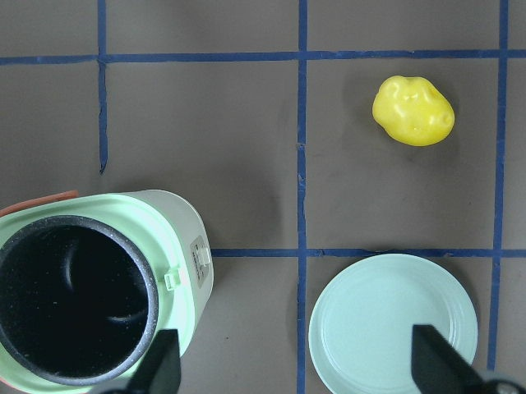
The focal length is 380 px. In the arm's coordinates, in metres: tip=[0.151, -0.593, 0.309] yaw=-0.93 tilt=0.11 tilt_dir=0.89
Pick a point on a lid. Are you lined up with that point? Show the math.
Lid: at (366, 312)
Where the gripper would land: (282, 242)
Gap right in the picture ≈ 0.101 m
Gap up in the picture ≈ -0.089 m
Picture right, in the arm's axes = (cos(yaw), sin(yaw)) = (cos(-0.93), sin(-0.93)) = (0.598, -0.802)
Picture up, in the arm's axes = (-sin(yaw), cos(yaw)) = (0.802, 0.598)
Move = gap right · picture right + gap up · picture up = 0.101 · (0.598, -0.802) + (-0.089) · (0.802, 0.598) = (-0.011, -0.134) m
Target = tip + move = (0.151, -0.593) + (-0.011, -0.134) = (0.140, -0.727) m
Distance to move = √((-0.011)² + (-0.134)²) = 0.134 m
Lined up (within 0.02 m)? 0.134 ≥ 0.02, so no
